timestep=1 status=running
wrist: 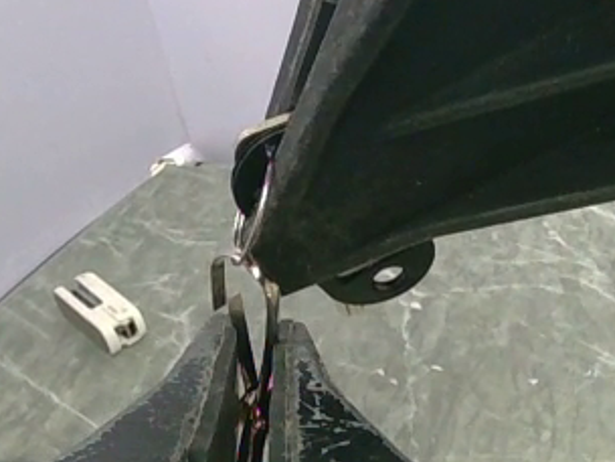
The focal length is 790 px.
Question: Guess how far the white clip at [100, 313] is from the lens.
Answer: 649 millimeters.

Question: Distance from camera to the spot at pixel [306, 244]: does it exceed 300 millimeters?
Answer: No.

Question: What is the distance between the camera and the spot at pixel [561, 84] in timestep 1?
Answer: 105 millimeters.

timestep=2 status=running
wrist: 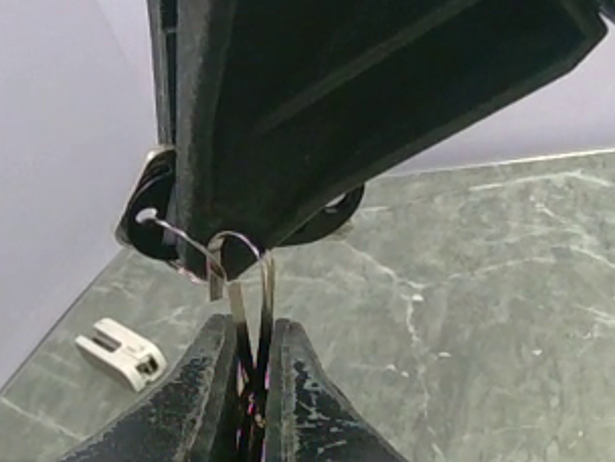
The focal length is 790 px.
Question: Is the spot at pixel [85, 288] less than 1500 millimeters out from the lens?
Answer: Yes.

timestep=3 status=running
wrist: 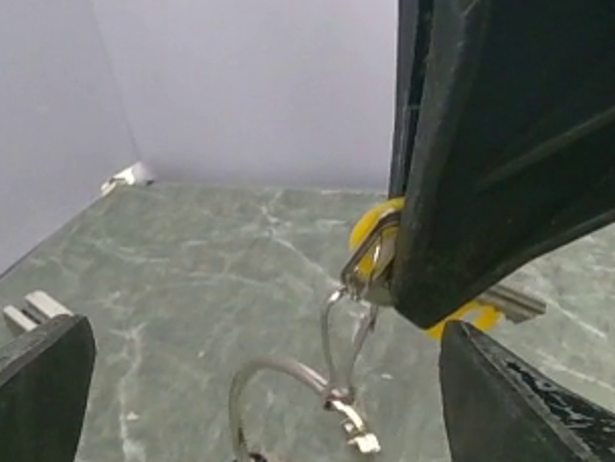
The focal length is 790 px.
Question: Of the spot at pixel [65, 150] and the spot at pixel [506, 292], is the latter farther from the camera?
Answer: No.

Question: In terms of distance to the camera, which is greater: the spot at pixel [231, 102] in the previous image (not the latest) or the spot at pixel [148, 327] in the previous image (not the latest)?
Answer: The spot at pixel [148, 327] in the previous image (not the latest).

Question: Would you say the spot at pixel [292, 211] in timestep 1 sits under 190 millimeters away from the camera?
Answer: Yes.

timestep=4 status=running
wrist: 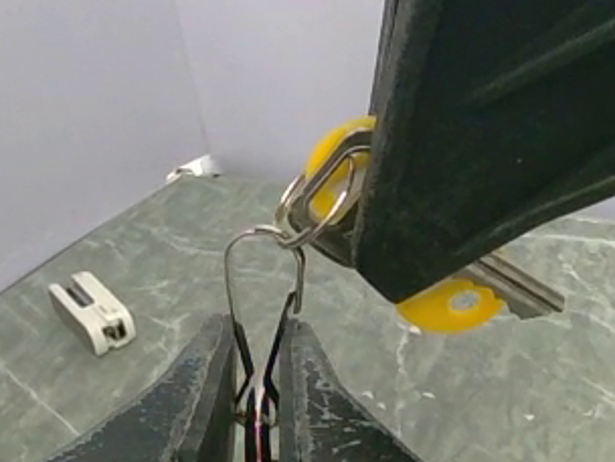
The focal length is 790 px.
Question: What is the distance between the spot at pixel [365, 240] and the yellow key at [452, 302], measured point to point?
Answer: 25 millimeters.

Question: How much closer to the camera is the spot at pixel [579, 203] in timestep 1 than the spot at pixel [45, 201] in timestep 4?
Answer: 676 millimeters.

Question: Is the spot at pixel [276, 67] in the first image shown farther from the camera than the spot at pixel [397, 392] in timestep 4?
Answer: Yes.

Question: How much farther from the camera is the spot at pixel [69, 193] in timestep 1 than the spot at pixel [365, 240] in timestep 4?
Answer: 717 millimeters.

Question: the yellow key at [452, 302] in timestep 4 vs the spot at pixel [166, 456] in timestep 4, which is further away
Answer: The yellow key at [452, 302] in timestep 4.

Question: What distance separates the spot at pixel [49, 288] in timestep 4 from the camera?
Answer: 674 millimeters.

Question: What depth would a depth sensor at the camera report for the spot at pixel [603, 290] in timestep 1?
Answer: 592 millimeters.

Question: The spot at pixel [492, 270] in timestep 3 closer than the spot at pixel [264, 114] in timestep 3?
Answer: Yes.

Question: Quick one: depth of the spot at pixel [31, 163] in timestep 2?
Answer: 821 millimeters.

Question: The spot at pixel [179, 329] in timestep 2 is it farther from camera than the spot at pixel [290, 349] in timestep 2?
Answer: Yes.

